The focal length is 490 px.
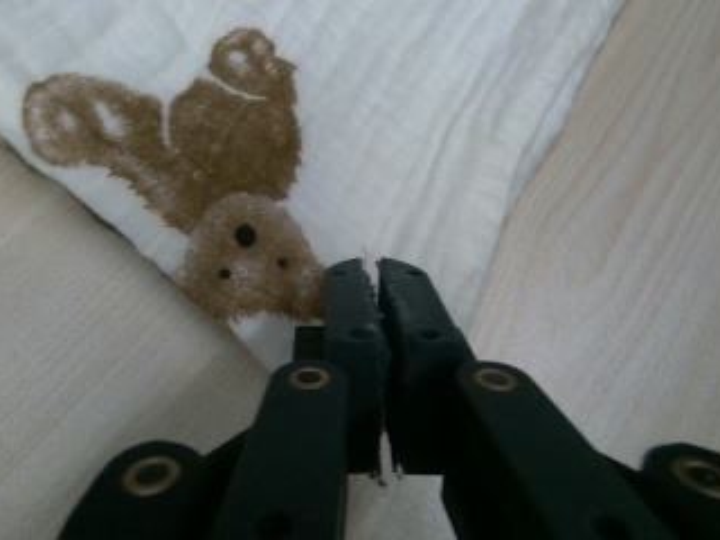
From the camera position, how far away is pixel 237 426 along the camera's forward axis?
4.12 inches

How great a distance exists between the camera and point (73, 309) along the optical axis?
105 millimetres

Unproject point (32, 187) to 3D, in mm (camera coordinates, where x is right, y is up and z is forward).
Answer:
(-78, 20, 111)

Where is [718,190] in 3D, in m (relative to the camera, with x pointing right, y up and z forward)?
(0.108, 0.024, 0.154)

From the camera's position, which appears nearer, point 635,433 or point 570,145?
point 635,433

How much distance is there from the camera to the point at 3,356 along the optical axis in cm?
9.9

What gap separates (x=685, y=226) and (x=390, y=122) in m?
0.091

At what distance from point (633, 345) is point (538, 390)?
77 mm

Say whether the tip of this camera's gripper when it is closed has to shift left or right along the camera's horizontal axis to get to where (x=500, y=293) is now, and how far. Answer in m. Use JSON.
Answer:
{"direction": "right", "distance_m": 0.034}

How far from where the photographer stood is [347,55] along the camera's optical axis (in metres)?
0.141

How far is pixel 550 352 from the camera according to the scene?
0.125 metres

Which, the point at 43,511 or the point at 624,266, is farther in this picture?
the point at 624,266

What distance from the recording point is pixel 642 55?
16.5 cm

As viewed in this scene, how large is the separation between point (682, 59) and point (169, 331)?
18.2cm

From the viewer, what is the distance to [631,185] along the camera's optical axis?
0.483ft

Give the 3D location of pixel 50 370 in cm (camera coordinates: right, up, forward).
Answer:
(-6.6, -2.2, 10.0)

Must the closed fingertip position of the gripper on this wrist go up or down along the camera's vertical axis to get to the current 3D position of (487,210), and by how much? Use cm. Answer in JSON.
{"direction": "up", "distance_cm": 2.4}

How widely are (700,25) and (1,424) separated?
23.8 centimetres

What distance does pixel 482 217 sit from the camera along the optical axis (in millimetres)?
134

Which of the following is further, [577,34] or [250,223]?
[577,34]

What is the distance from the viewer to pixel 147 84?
0.120 meters

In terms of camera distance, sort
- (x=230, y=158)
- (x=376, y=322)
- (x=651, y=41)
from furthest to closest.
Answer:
(x=651, y=41) > (x=230, y=158) > (x=376, y=322)

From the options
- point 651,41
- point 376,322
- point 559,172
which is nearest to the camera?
point 376,322

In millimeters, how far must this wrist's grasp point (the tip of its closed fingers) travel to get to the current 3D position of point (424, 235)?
26

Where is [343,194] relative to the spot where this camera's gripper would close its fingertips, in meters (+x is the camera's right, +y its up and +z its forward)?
(-0.007, 0.027, 0.013)

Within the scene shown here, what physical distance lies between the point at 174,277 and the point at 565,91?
12.8cm
